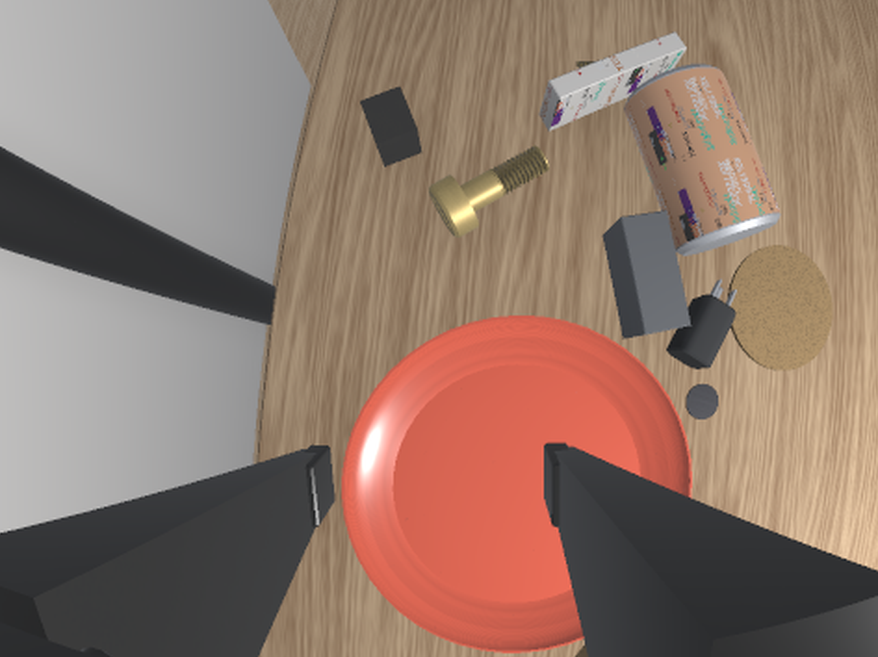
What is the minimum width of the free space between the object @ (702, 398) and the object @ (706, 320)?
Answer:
1.2 centimeters.
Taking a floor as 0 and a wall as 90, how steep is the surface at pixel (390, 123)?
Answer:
0°.
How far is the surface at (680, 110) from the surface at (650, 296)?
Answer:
11.4 centimeters.
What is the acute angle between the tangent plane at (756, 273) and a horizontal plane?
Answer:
0°.
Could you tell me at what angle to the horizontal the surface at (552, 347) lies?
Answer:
28°.
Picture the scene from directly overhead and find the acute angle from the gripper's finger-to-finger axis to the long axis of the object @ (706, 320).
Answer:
57°.
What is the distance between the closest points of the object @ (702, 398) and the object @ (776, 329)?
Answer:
3.5 centimeters.
